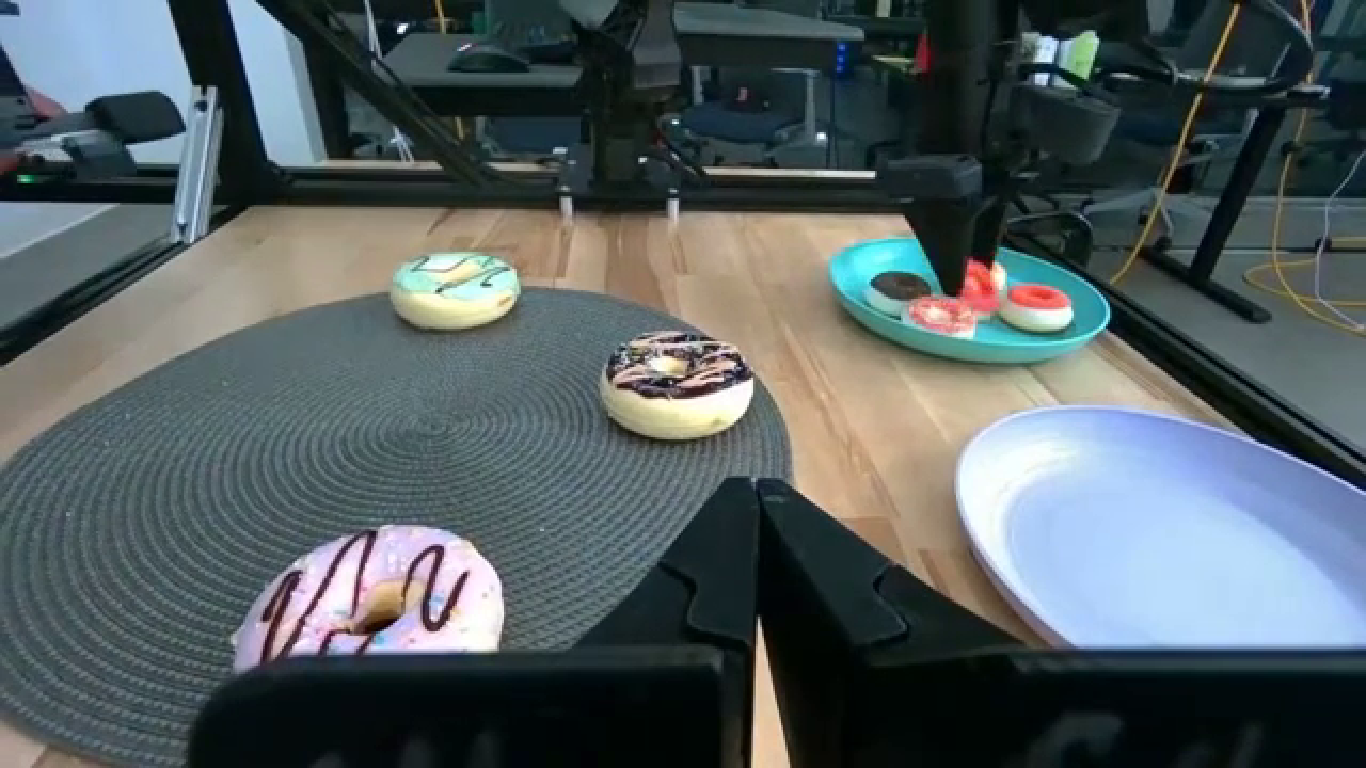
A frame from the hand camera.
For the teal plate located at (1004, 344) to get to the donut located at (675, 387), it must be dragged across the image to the left.
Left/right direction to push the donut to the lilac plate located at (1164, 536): right.
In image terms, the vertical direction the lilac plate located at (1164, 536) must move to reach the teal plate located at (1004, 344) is up.
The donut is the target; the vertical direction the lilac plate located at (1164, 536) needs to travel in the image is up.
